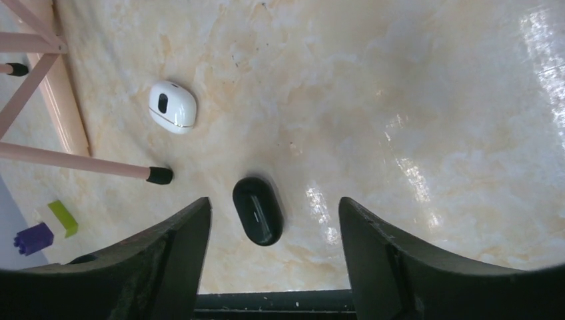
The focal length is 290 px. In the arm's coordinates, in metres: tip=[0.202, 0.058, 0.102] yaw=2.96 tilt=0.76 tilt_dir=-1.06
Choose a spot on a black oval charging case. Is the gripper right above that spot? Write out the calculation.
Black oval charging case: pixel (258, 208)
Where the gripper would land: (338, 157)
Offset right in the image ≈ -0.063 m
Offset up in the image ≈ -0.051 m
Image right, in the arm's axes = (cos(yaw), sin(yaw)) = (cos(2.96), sin(2.96)) = (-0.984, 0.181)
Image up, in the arm's axes = (-sin(yaw), cos(yaw)) = (-0.181, -0.984)
Move = offset right * image right + offset up * image up = -0.063 * (-0.984, 0.181) + (-0.051) * (-0.181, -0.984) = (0.071, 0.039) m
New position = tip + move = (0.202, 0.058) + (0.071, 0.039) = (0.273, 0.097) m
Distance to move = sqrt(0.071^2 + 0.039^2) = 0.081 m
Lined up (within 0.02 m)? 0.081 >= 0.02, so no
